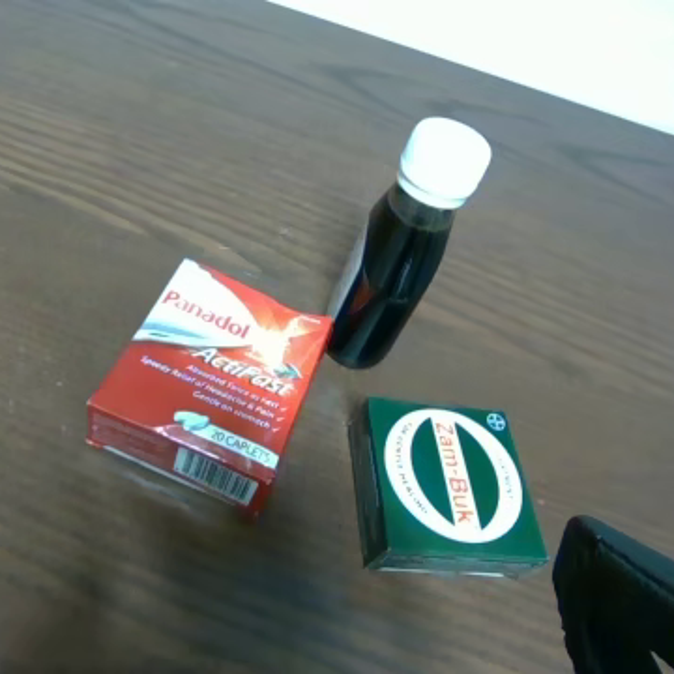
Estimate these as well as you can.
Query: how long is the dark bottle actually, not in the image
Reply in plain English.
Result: About 114 mm, I think.
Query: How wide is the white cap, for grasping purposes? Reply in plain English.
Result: Maybe 29 mm.
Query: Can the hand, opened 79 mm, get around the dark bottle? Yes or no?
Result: Yes.
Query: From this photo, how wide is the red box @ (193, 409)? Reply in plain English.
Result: It's about 69 mm across.
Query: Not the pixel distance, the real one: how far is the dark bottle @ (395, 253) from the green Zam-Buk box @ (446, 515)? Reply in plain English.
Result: About 101 mm.
